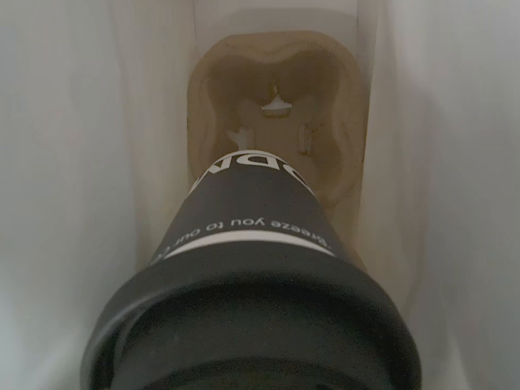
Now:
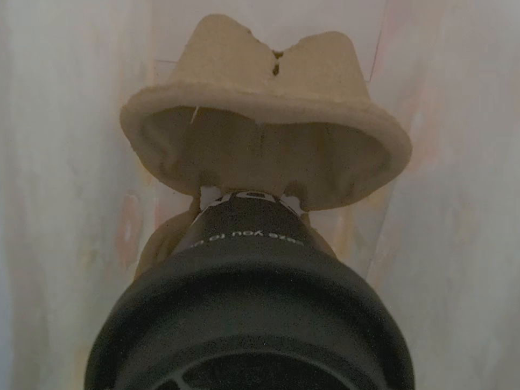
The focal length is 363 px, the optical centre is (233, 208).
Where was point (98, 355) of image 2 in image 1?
on the gripper
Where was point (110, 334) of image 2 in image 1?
on the gripper
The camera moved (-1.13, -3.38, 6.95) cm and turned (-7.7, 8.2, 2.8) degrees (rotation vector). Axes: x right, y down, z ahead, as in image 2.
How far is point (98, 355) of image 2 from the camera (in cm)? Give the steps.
Same point in image 1: it moves with the camera, so can't triangulate
Estimated depth ≈ 8.8 cm
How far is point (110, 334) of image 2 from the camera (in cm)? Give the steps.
Same point in image 1: it moves with the camera, so can't triangulate
Estimated depth ≈ 8.6 cm
